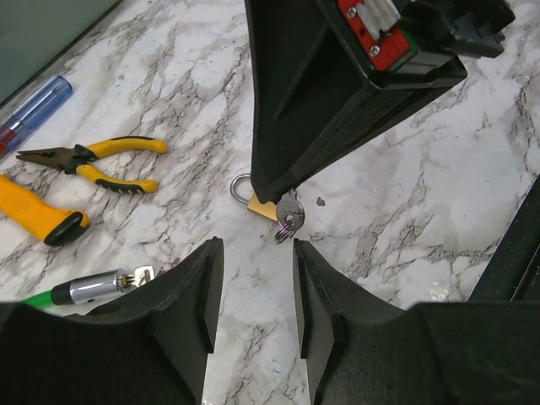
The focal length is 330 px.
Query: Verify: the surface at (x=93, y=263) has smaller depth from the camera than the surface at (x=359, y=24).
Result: No
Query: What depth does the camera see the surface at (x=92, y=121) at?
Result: 35.8 centimeters
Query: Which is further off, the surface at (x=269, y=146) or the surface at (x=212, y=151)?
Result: The surface at (x=212, y=151)
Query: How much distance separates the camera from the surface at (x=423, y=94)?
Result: 10.5 centimeters
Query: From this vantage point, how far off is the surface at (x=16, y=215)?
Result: 29.5 centimeters
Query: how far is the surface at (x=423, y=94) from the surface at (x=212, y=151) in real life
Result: 24.9 centimeters
